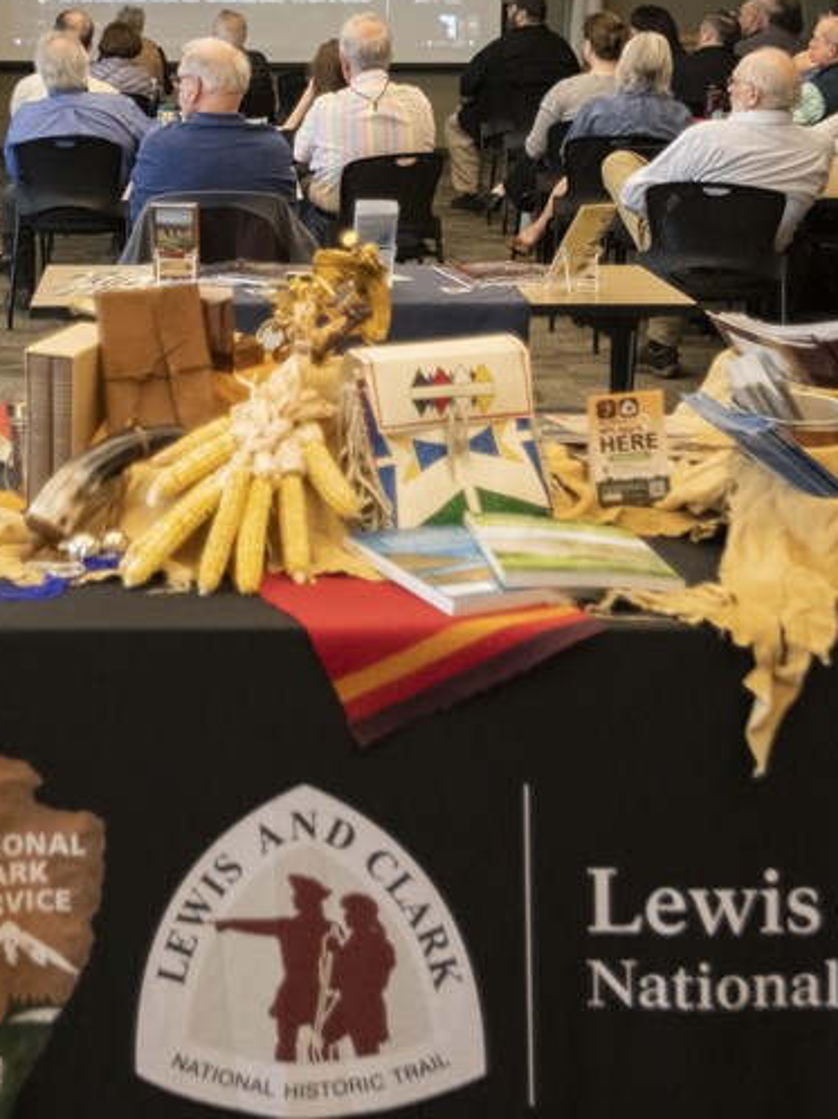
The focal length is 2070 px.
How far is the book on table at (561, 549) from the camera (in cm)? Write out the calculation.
Endpoints: (466, 523), (684, 585)
Actual size ≈ 25.6 cm
Apparent size = sqrt((684 - 466)^2 + (585 - 523)^2) = 227 px
Distance from the camera = focal length * actual size / apparent size = 2070 * 25.6 / 227 = 233.4 cm
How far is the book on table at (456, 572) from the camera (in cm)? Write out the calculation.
Endpoints: (351, 537), (563, 599)
Actual size ≈ 24.6 cm
Apparent size = sqrt((563 - 351)^2 + (599 - 537)^2) = 221 px
Distance from the camera = focal length * actual size / apparent size = 2070 * 24.6 / 221 = 230.4 cm
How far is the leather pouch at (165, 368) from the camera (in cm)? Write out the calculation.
Endpoints: (159, 285), (159, 426)
Actual size ≈ 18.1 cm
Apparent size = 426 - 285 = 141 px
Distance from the camera = focal length * actual size / apparent size = 2070 * 18.1 / 141 = 265.7 cm
